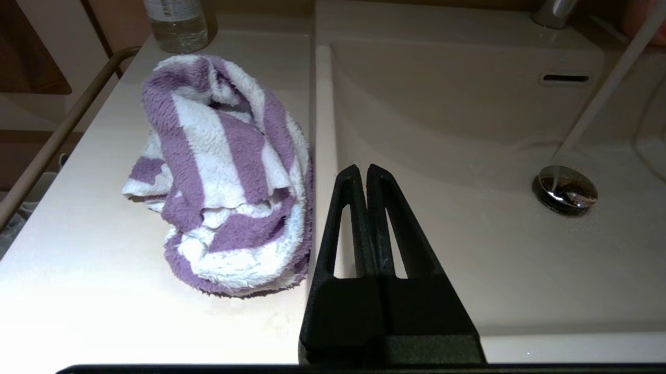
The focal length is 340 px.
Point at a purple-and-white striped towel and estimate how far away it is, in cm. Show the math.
Pixel: (223, 171)
Opposite edges: (216, 294), (221, 58)
Apparent span = √((221 - 216)² + (294 - 58)²) = 236 px
True span ≈ 16.9 cm
Depth = focal length × true span / apparent span = 340 × 16.9 / 236 = 24.3 cm
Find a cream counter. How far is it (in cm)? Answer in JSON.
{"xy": [78, 259], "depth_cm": 23.5}
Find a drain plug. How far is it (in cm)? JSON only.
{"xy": [567, 188], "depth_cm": 34.7}
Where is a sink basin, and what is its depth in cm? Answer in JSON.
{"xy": [468, 130], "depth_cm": 40.9}
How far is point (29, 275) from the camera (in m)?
0.225
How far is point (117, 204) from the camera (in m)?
0.269
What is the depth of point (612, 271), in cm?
30.0
